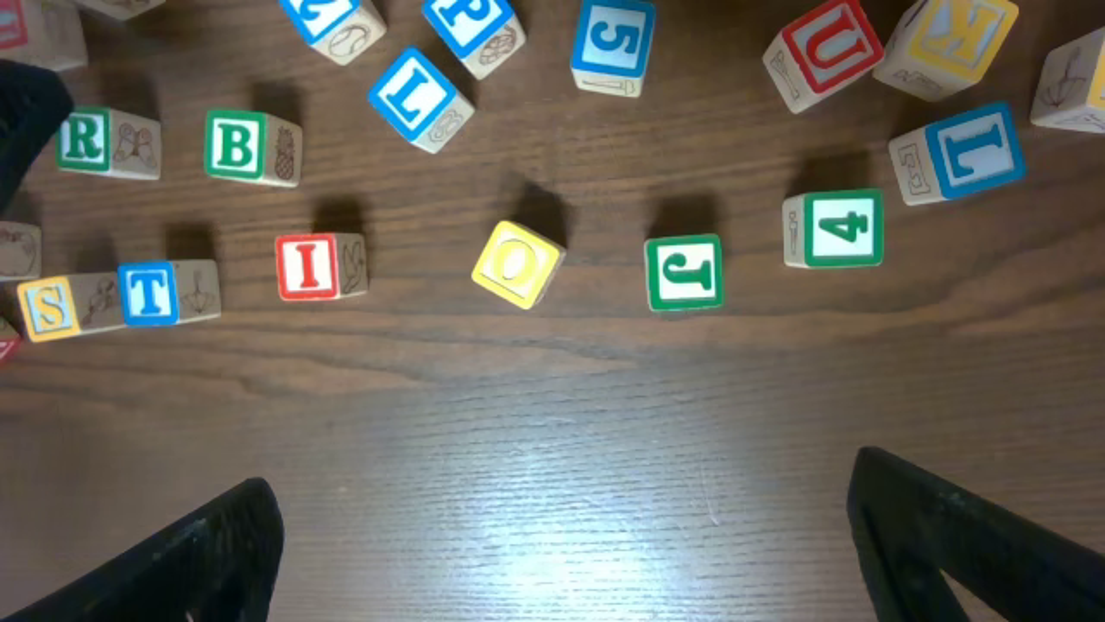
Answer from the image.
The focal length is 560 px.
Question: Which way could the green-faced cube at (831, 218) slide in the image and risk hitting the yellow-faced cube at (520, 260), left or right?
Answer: left

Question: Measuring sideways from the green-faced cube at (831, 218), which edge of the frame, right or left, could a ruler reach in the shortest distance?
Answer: right

